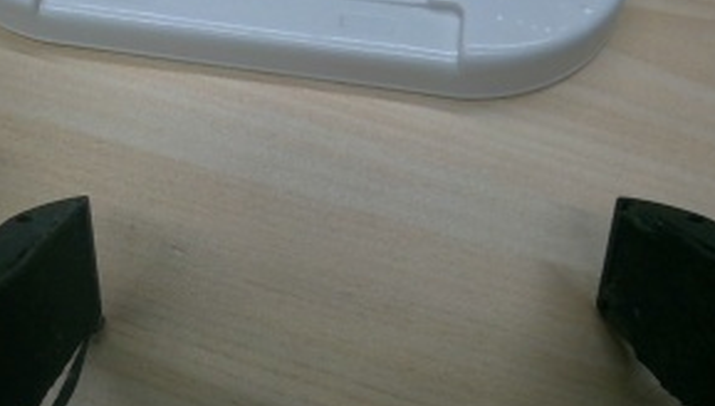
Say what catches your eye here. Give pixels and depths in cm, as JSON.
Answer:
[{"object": "lid", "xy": [298, 3], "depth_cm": 11.4}]

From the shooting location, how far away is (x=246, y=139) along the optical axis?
0.369 feet

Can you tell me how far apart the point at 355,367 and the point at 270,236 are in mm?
29

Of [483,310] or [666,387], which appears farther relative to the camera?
[483,310]

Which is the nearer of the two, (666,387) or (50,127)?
(666,387)

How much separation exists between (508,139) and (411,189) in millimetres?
24

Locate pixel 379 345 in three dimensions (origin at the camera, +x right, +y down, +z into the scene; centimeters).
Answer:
(0.4, 2.5, 9.8)

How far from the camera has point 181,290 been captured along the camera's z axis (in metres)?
0.099

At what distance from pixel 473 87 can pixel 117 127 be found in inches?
3.04

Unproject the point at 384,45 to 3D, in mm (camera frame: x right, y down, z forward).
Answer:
(5, -33, 112)

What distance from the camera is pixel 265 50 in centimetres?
11.3

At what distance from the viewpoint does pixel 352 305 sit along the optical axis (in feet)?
0.330

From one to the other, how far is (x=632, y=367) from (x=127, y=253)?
94 mm

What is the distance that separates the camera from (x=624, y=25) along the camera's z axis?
0.131 meters

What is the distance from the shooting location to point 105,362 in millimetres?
93

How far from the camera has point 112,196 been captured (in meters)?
0.105

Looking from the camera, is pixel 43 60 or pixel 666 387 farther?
pixel 43 60

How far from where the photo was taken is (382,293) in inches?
4.02
